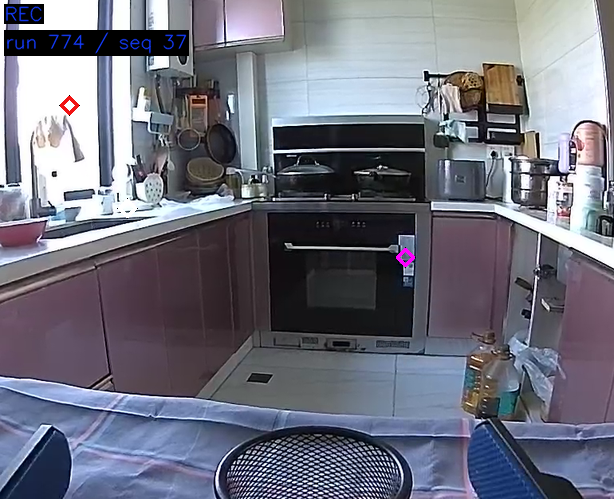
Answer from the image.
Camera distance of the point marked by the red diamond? 6.8 feet
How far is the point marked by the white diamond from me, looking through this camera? 7.1 feet
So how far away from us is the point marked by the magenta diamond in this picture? 7.8 feet
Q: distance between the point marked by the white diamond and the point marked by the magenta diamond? 4.4 feet
